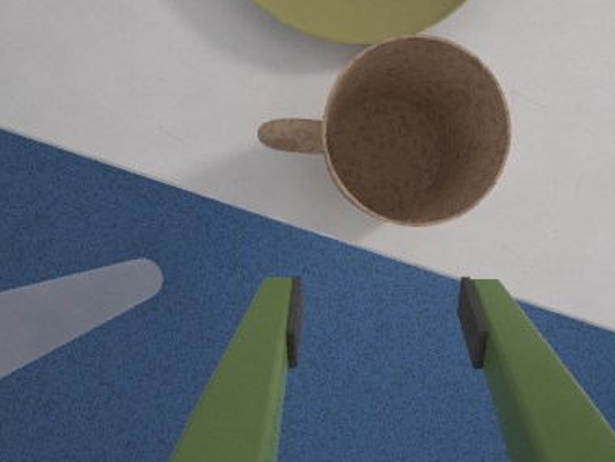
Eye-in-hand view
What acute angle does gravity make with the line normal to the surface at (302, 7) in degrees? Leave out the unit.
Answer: 21
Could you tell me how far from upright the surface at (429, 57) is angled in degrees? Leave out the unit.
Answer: 4
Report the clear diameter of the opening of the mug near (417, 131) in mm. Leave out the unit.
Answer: 86
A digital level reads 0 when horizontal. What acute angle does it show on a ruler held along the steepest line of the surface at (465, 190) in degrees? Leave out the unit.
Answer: 86
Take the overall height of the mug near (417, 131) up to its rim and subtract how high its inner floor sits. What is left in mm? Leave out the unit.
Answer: 94
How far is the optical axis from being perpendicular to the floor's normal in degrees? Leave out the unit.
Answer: 88
